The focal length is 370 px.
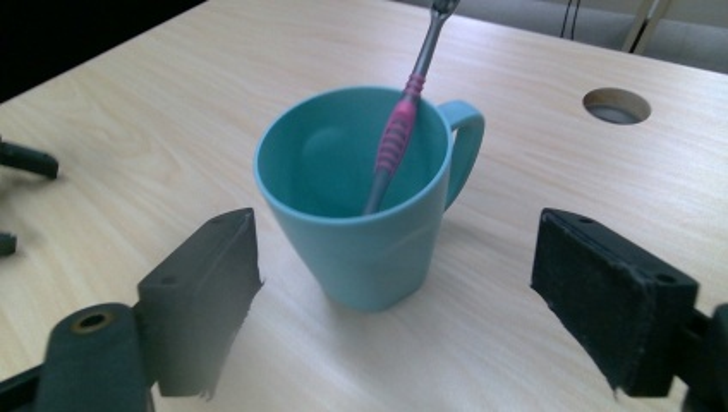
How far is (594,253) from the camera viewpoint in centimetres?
7.6

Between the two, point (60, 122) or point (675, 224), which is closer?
point (675, 224)

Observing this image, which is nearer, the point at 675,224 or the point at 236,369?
the point at 236,369

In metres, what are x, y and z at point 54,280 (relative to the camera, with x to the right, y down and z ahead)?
(-0.219, 0.053, 0.262)

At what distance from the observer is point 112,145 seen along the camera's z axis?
1.163 ft

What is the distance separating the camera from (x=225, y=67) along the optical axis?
42.1 cm

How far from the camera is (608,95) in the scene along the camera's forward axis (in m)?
0.33

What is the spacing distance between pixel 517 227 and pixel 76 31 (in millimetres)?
1011

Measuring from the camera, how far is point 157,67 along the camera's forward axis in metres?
0.44

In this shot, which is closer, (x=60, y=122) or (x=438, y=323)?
(x=438, y=323)

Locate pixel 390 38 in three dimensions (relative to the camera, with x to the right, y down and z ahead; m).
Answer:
(0.031, -0.188, 0.420)

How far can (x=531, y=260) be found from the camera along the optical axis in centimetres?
22.9

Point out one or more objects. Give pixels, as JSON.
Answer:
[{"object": "cup", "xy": [370, 213]}]

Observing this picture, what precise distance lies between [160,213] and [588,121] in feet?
1.14

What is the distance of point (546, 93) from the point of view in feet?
1.08

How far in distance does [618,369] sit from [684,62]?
5.853 feet

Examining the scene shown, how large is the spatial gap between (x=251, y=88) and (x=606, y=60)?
34.8 centimetres

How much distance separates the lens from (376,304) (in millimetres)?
209
